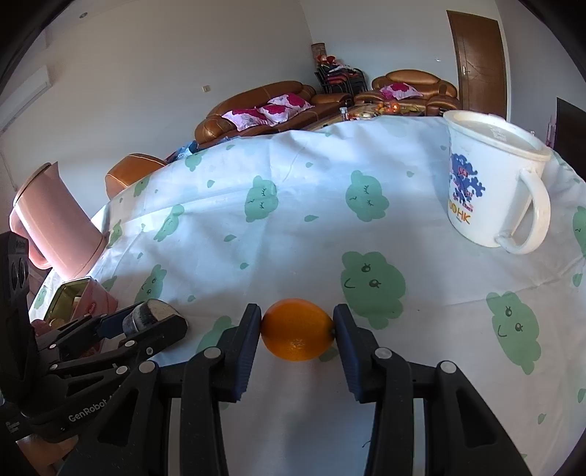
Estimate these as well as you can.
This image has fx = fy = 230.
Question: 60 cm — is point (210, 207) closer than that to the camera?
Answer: Yes

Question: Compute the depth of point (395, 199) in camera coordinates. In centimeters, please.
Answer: 21.2 cm

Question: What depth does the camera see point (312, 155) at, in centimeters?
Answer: 24.6 cm

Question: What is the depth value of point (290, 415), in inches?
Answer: 4.0 in

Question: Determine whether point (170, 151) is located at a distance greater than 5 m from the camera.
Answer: No

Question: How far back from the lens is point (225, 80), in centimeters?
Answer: 218.6 cm

